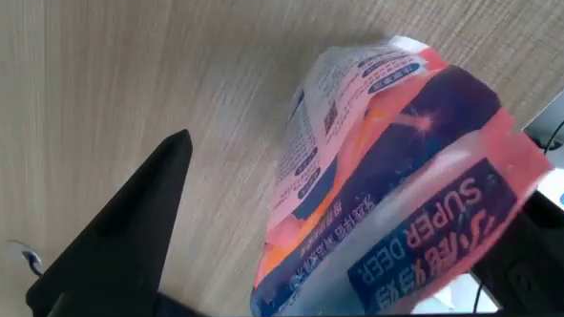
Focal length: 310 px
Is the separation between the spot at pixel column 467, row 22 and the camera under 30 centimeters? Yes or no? yes
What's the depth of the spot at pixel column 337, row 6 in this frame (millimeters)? I'd say 194 millimeters.
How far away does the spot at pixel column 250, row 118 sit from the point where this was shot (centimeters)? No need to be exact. That's 25 centimeters.
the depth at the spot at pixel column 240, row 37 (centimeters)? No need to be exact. The depth is 22 centimeters.
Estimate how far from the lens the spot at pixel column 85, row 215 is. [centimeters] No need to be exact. The camera is 39 centimeters from the spot at pixel column 85, row 215.
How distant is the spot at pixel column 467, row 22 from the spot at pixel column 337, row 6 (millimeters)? Estimated: 77 millimeters.
